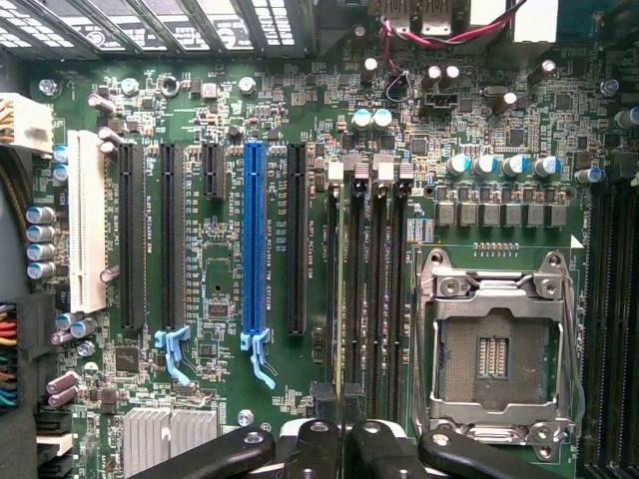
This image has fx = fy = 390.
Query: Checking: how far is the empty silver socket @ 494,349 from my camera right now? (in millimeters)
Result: 192 millimeters
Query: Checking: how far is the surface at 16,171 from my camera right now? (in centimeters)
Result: 19.2 centimeters
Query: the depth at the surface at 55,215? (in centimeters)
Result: 20.0 centimeters
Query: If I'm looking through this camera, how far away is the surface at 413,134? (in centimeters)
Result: 19.1 centimeters
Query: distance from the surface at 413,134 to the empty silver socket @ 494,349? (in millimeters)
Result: 113 millimeters
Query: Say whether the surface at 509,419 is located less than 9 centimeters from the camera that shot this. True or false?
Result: false
